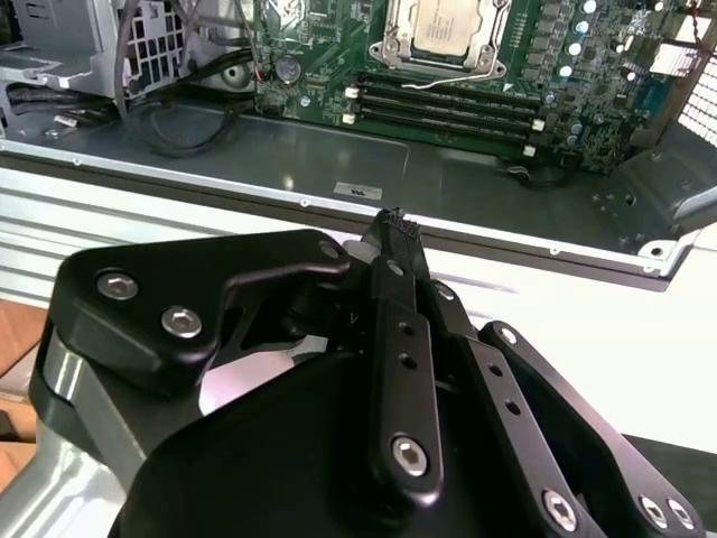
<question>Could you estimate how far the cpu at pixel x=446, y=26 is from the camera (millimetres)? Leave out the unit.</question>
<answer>310</answer>
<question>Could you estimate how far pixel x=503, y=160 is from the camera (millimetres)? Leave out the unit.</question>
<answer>361</answer>
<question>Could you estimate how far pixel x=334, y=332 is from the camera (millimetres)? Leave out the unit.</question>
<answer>113</answer>
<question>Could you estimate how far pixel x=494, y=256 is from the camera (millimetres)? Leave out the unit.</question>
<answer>243</answer>
